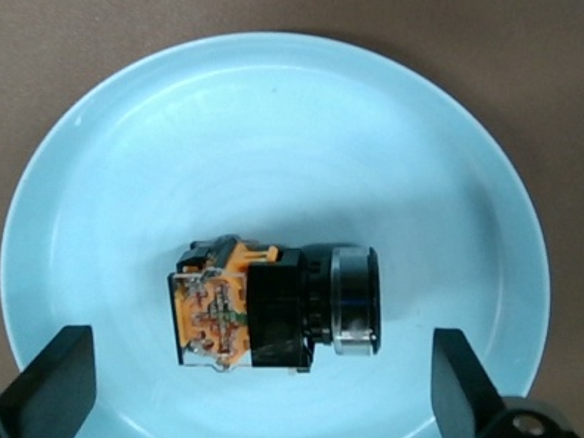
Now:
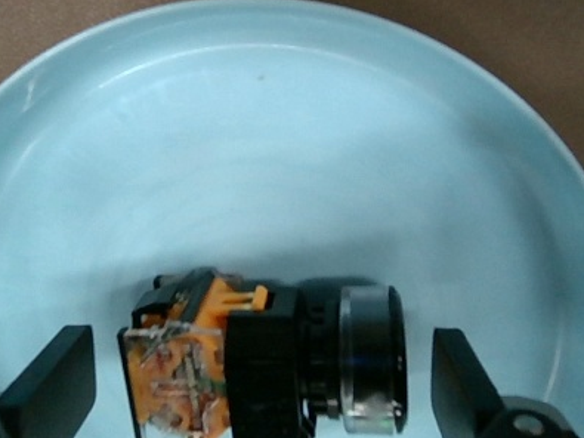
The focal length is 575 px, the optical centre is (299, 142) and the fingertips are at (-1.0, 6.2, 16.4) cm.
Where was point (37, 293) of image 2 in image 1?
[100, 253]
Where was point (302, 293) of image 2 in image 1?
[303, 253]
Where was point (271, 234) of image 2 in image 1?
[280, 208]
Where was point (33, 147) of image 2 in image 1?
[101, 141]
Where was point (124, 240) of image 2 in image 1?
[169, 213]
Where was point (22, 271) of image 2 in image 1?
[90, 237]
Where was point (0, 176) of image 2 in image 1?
[76, 165]
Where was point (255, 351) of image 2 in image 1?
[269, 291]
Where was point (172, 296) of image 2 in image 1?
[205, 254]
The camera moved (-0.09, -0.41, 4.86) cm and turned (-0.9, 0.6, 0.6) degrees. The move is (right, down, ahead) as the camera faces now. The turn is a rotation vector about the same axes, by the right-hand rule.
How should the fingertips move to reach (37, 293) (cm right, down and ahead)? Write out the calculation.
In image 1: (100, 253)
Lens distortion: small
With the camera's turn undone = (100, 253) rotated by (0.9, -0.6, -0.6) degrees = (95, 246)
Disparity in x = 95 - 37 = 58 px
Pixels from centre = 95 - 299 = -204 px
Depth = (focal length · move right - pixels from centre · move ahead) / disparity = (575 · (-0.09) - (-204) · 4.86) / 58 = (-51.75 - (-991.44)) / 58 = 939.69 / 58 = 16.2 cm
Right of the camera = (x - centre x) · depth / focal length = (37 - 299) · 16.2 / 575 = -7.4 cm
Down from the camera = (y - centre y) · depth / focal length = (293 - 142) · 16.2 / 575 = 4.3 cm
Offset = (right, down, depth) - fingertips = (-7.4, 4.3, 16.2) - (-1.0, 6.2, 16.4) = (-6.4, -1.9, -0.2) cm
Between the fingers? no
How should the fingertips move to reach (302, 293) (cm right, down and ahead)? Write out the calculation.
In image 1: (303, 253)
Lens distortion: small
With the camera's turn undone = (303, 253) rotated by (0.9, -0.6, -0.6) degrees = (298, 244)
Disparity in y = 244 - 293 = -49 px
Pixels from centre = 244 - 142 = 102 px
Depth = (focal length · move down - pixels from centre · move ahead) / disparity = (575 · (-0.41) - 102 · 4.86) / (-49) = (-235.75 - 495.72) / (-49) = -731.47 / (-49) = 14.9 cm
Right of the camera = (x - centre x) · depth / focal length = (302 - 299) · 14.9 / 575 = 0.1 cm
Down from the camera = (y - centre y) · depth / focal length = (293 - 142) · 14.9 / 575 = 3.9 cm
Offset = (right, down, depth) - fingertips = (0.1, 3.9, 14.9) - (-1.0, 6.2, 16.4) = (1.1, -2.3, -1.5) cm
Between the fingers? no
